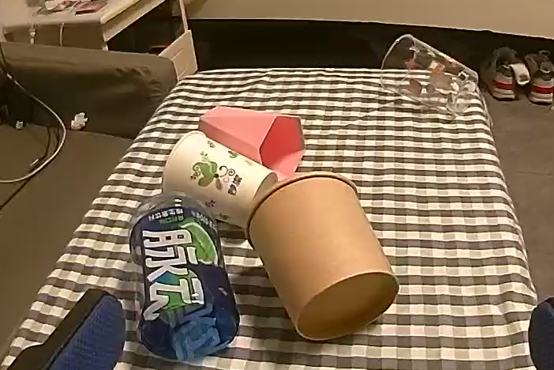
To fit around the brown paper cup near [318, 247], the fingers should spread 7.2 cm.
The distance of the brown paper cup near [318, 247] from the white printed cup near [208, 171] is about 13.5 cm.
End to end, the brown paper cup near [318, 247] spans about 11.4 cm.
